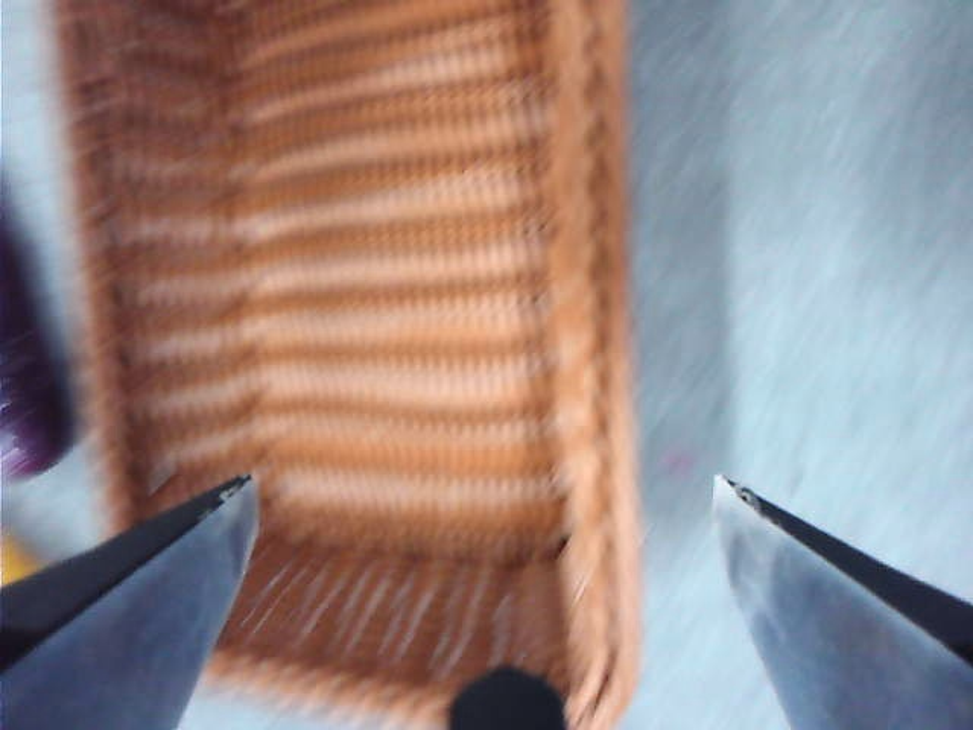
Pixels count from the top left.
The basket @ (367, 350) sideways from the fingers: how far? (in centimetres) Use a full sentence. The side-to-side move that centers the gripper on the basket @ (367, 350) is 5.0 centimetres left.
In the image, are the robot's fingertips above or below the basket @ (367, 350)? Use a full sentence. The robot's fingertips appear below the basket @ (367, 350) in the image.
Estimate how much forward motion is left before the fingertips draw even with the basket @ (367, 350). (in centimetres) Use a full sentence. The basket @ (367, 350) lies ahead of the gripper tips, along the gripper axis, by 13.2 centimetres.
